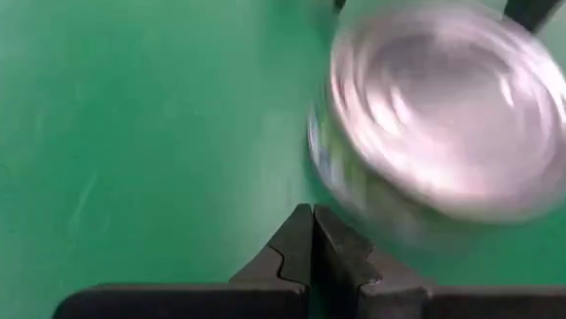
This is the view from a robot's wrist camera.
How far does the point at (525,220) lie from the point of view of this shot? Its depth is about 10.9 centimeters.
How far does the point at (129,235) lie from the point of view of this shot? Its depth is about 9.6 centimeters.
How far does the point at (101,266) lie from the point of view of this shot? Its depth is about 9.2 centimeters.
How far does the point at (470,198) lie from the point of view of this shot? Its depth is about 9.8 centimeters.
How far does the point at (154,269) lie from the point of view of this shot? Its depth is about 9.3 centimeters.
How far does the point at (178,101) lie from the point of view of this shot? Its depth is about 11.5 centimeters.
